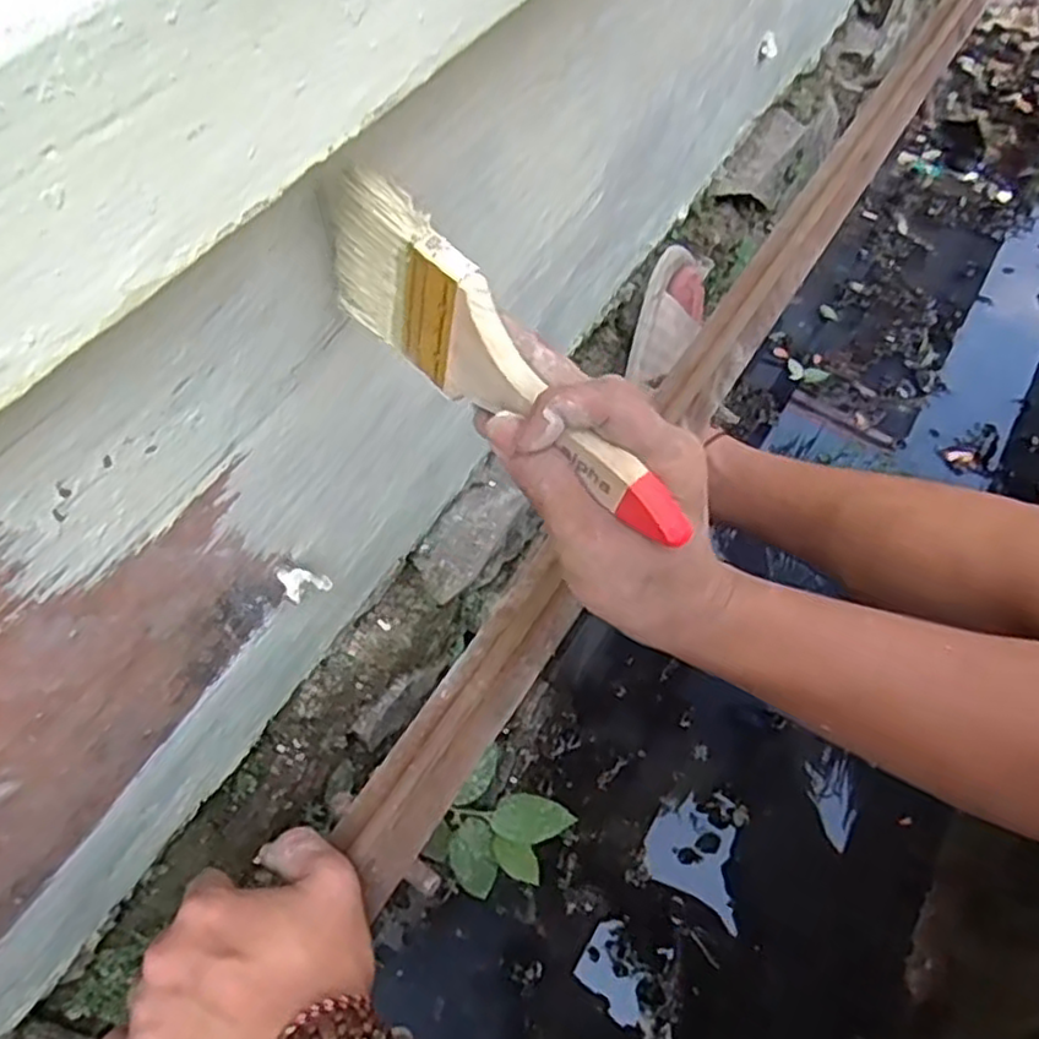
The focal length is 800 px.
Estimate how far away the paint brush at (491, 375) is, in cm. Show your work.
Opposite edges: (333, 179), (680, 548)
Physical span across the line of sight ≈ 20.2 cm
Apparent span = √((680 − 333)² + (548 − 179)²) = 507 px
Depth = focal length × physical span ÷ apparent span = 800 × 20.2 ÷ 507 = 31.9 cm
